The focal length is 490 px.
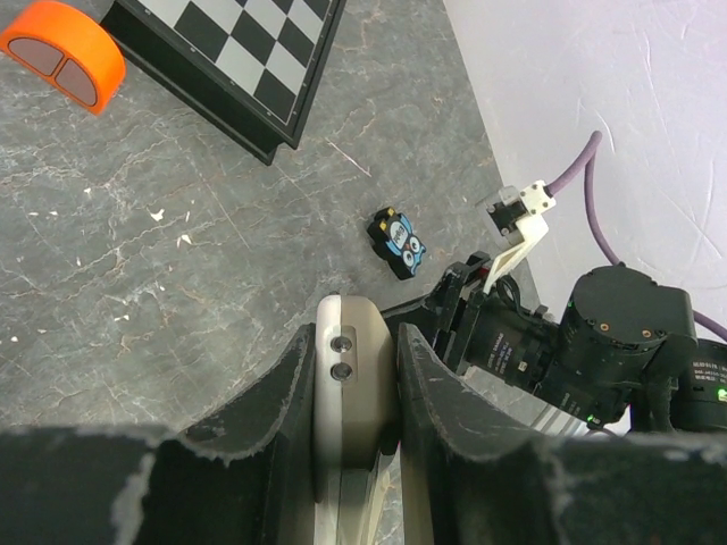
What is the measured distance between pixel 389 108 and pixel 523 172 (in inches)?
12.49

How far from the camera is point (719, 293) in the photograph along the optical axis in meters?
0.673

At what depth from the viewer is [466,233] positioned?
2.186 feet

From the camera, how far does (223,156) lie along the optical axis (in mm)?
395

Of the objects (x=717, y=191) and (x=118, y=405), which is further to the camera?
(x=717, y=191)

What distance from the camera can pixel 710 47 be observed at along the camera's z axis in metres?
0.634

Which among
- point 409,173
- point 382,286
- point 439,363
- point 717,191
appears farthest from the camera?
point 717,191

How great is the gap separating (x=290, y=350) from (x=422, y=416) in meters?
0.045

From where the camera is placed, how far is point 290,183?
17.44 inches

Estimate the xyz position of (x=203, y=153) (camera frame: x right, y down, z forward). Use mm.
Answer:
(-124, -92, 382)

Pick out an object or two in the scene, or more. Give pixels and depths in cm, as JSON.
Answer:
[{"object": "remote control", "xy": [354, 397], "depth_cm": 11.2}]

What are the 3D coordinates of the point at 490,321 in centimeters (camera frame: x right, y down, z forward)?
(9.3, 3.6, 35.9)

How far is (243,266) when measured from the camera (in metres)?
0.385

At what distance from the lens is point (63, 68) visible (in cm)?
29.6

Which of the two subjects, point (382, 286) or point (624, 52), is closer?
point (382, 286)

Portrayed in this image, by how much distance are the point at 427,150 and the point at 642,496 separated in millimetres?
637

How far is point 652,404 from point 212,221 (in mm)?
328

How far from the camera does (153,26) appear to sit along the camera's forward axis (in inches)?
13.04
